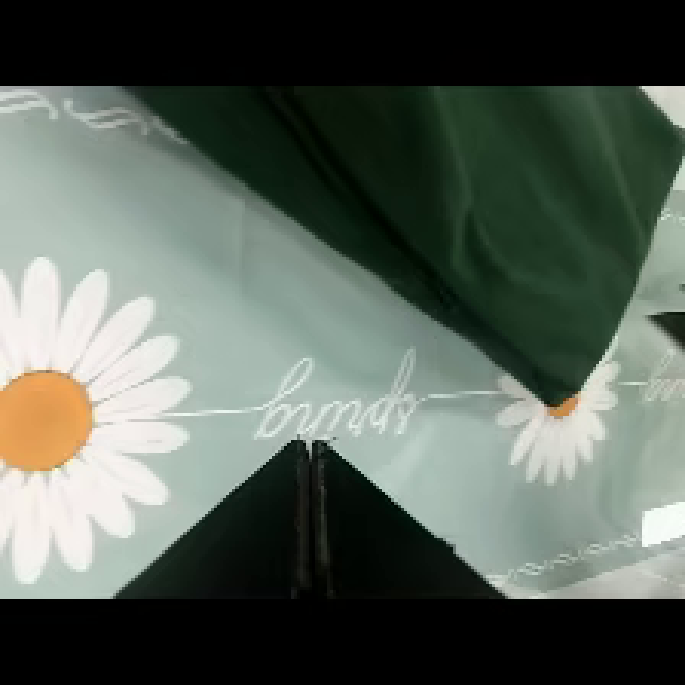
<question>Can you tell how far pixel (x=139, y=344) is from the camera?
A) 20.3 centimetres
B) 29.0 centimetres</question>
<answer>B)</answer>
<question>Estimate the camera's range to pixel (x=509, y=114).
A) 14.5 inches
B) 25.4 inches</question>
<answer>A)</answer>
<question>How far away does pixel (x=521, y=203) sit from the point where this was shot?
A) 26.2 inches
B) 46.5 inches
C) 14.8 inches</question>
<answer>C)</answer>
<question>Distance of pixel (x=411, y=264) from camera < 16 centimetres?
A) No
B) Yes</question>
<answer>A)</answer>
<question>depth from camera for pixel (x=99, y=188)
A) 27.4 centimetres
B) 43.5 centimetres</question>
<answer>A)</answer>
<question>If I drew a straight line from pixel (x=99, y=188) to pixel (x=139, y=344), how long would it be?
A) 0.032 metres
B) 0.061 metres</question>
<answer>B)</answer>
